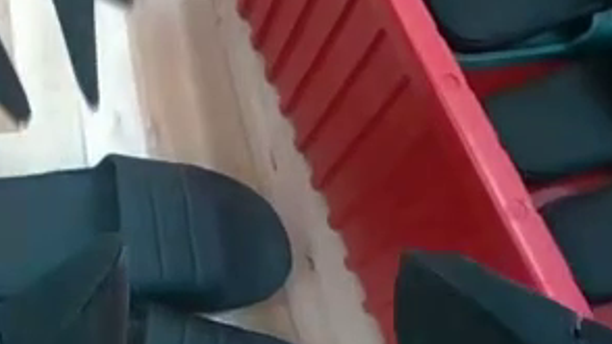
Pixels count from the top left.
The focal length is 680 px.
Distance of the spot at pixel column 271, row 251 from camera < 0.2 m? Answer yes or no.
No.
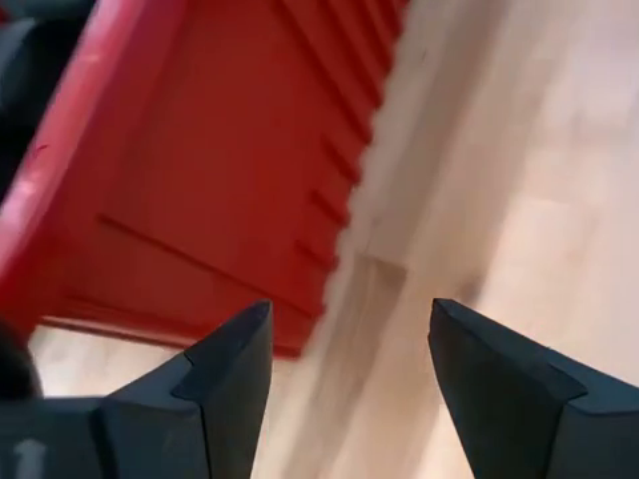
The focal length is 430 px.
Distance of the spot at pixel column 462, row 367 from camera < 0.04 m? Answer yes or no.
No.
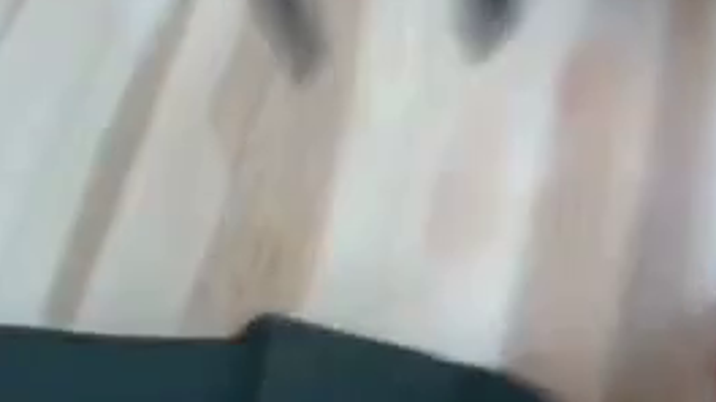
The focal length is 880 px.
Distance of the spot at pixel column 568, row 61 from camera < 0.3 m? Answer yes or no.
No.
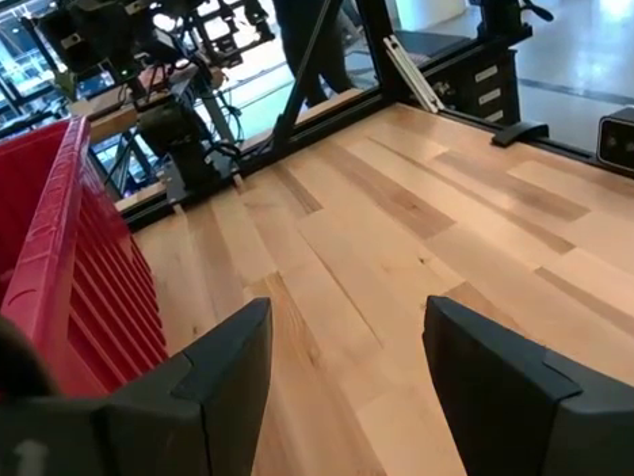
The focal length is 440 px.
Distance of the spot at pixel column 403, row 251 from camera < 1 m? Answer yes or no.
Yes.
